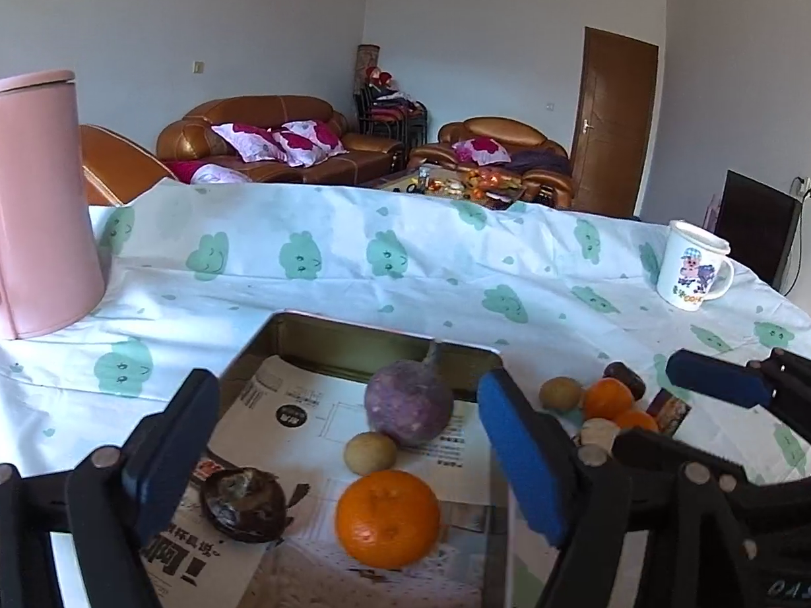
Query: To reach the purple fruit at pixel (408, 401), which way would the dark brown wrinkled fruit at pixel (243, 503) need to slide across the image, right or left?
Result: right
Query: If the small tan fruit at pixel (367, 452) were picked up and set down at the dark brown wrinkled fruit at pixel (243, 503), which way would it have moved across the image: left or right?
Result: left
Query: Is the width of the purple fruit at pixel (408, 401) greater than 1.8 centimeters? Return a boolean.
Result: true
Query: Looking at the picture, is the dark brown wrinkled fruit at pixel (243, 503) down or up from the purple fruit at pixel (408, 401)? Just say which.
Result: down
